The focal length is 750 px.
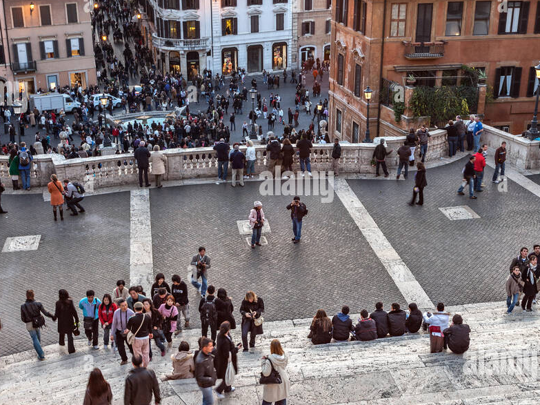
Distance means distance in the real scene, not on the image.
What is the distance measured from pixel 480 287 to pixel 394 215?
4859mm

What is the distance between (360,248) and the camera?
67.2 ft

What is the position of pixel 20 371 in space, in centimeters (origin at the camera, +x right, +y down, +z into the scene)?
(-479, 325, 1445)

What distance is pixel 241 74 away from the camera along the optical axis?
64474 mm

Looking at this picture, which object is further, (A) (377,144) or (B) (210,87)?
(B) (210,87)

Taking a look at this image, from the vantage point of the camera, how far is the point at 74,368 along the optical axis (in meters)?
14.5

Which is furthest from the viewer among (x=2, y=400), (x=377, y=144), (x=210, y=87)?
(x=210, y=87)

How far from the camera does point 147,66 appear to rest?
69.0 meters

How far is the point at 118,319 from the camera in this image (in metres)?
13.7

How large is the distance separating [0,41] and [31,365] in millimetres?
46148

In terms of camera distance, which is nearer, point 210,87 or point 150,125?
point 150,125

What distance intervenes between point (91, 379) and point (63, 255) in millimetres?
10108

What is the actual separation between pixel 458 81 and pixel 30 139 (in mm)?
27137

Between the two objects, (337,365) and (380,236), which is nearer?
(337,365)

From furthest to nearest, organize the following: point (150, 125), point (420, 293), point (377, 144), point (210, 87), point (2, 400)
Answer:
point (210, 87) → point (150, 125) → point (377, 144) → point (420, 293) → point (2, 400)

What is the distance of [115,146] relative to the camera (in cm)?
3878

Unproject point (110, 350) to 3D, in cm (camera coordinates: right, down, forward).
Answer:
(-324, 301, 1519)

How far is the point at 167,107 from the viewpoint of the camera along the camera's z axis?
52582 mm

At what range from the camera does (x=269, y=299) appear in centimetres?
1788

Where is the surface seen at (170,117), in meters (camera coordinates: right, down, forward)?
(-6.04, -5.13, 45.51)

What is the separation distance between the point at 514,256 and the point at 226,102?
34.7 m

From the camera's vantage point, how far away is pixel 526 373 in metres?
13.6

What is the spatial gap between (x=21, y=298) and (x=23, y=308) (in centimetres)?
365
